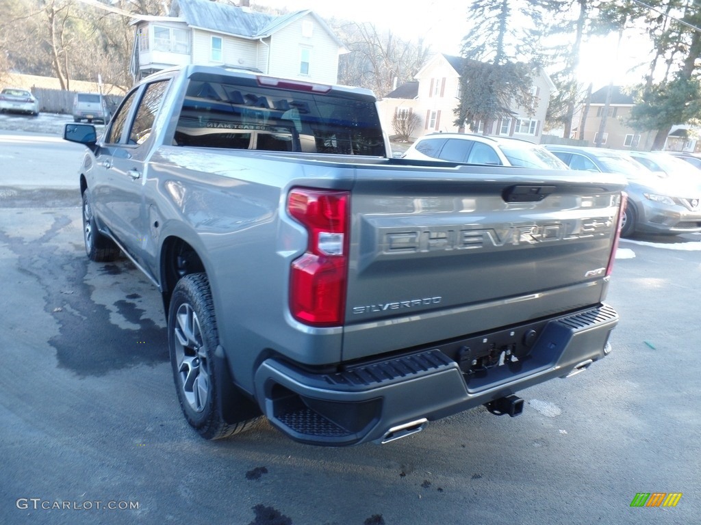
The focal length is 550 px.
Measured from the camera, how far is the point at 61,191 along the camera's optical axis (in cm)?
1078

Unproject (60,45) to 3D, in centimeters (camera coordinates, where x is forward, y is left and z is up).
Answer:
(4988, 2647, 1984)

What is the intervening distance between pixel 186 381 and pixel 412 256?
1.69 metres

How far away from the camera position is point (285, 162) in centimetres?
228

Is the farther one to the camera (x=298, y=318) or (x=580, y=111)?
(x=580, y=111)

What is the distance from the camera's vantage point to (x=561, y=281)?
299 cm

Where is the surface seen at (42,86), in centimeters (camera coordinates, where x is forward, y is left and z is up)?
(5034, 2835, 1624)

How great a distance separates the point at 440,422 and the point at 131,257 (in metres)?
2.89

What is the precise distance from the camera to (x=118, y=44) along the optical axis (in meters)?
48.5

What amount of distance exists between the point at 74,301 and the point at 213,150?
2763mm

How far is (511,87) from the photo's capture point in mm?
31812

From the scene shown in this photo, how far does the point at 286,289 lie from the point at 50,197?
9.70 m

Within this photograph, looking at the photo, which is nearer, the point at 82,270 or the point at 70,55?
the point at 82,270

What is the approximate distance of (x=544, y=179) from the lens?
8.61 ft

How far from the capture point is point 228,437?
10.2 ft

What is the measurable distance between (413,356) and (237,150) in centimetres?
165

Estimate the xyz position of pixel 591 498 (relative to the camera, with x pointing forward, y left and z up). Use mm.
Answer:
(2881, -1269, -1247)

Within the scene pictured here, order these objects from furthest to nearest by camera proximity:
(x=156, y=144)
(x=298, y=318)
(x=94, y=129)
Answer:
1. (x=94, y=129)
2. (x=156, y=144)
3. (x=298, y=318)

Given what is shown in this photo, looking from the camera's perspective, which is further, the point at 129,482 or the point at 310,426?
the point at 129,482

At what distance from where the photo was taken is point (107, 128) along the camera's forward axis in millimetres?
5523

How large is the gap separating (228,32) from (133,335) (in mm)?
38244

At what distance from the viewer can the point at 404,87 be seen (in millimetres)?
53281

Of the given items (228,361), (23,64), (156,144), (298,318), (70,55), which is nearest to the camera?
(298,318)
